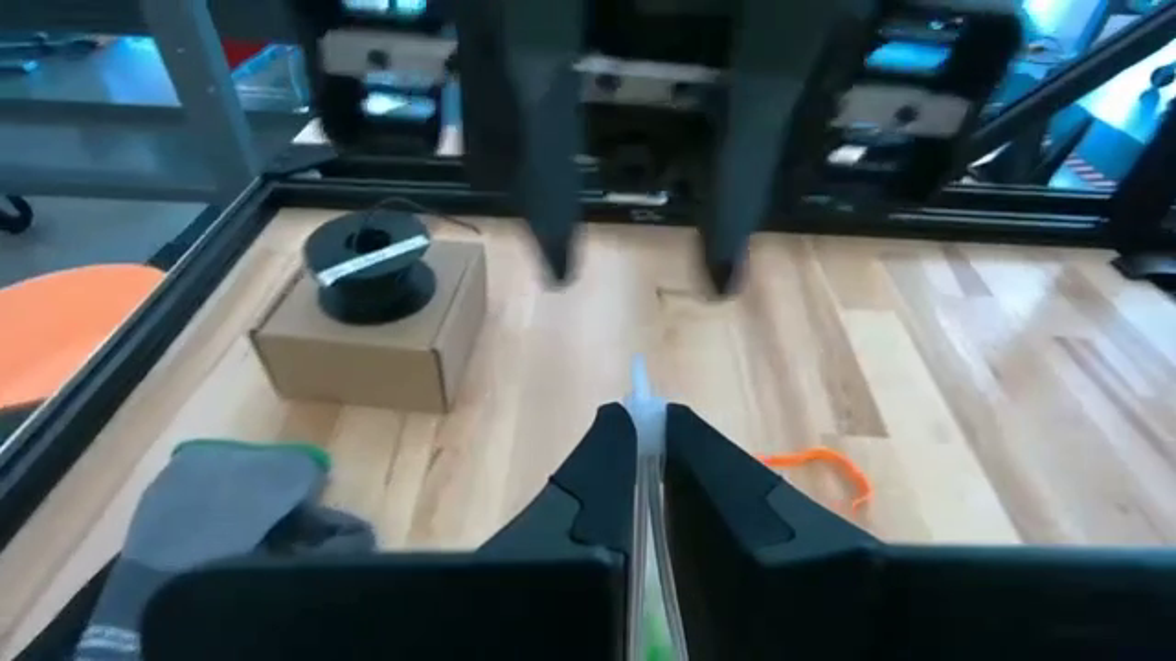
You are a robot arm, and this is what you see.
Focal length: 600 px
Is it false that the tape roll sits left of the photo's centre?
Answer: no
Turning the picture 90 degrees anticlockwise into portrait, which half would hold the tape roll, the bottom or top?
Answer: bottom
